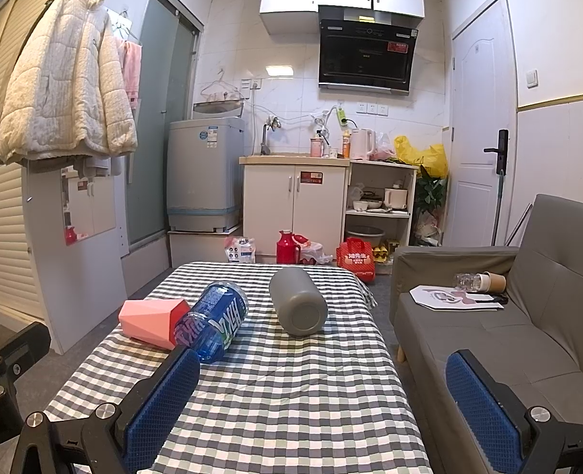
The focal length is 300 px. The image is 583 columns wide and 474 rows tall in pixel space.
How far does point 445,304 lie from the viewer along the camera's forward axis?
3.011ft

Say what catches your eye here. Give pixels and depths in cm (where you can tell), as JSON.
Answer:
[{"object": "pink cup", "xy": [151, 319], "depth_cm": 33.8}, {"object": "grey canister", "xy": [298, 302], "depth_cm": 38.4}, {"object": "paper cup", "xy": [492, 281], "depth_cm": 97.6}, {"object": "blue water bottle", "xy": [214, 322]}]

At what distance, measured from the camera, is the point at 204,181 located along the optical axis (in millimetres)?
2006

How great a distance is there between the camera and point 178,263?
7.143ft

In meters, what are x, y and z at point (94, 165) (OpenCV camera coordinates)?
(-0.955, -0.361, 1.171)

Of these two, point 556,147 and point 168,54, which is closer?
point 556,147

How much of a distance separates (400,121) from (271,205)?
1270 mm

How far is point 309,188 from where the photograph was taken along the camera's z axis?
2025mm

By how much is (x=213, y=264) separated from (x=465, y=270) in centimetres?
96.1

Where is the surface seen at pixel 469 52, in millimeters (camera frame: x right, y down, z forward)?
(1223, -1392, 1551)

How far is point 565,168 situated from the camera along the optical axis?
2.563ft

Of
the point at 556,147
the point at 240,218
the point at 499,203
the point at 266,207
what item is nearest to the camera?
the point at 556,147

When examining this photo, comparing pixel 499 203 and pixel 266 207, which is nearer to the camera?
pixel 499 203

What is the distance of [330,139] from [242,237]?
1047mm

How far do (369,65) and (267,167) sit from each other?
1.17 m

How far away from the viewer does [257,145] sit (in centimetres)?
236.5

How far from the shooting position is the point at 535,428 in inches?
1.71

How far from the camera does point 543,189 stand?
3.073 ft
